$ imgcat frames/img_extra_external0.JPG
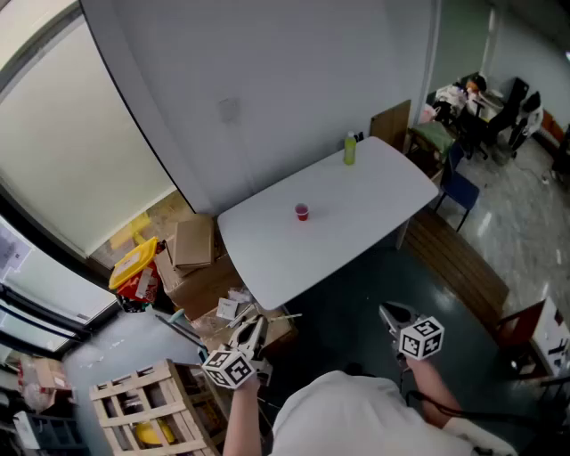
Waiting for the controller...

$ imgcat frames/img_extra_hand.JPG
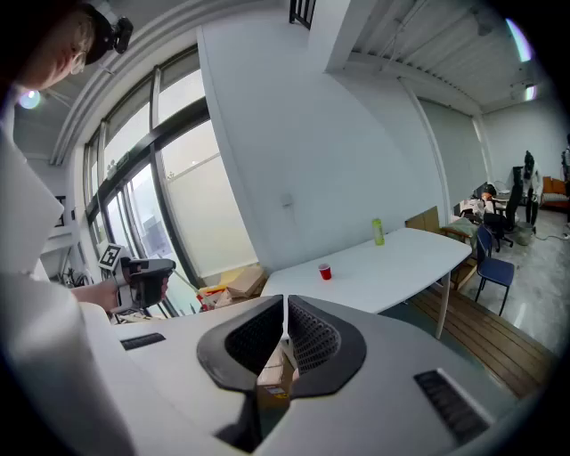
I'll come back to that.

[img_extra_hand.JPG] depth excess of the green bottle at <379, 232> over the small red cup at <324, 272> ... 4.1 inches
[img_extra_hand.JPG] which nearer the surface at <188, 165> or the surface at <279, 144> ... The surface at <279, 144>
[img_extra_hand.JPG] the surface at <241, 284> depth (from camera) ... 33.3 inches
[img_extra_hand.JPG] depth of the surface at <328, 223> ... 41.3 inches
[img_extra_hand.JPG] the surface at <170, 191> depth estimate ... 49.1 inches
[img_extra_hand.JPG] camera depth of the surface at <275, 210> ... 39.8 inches
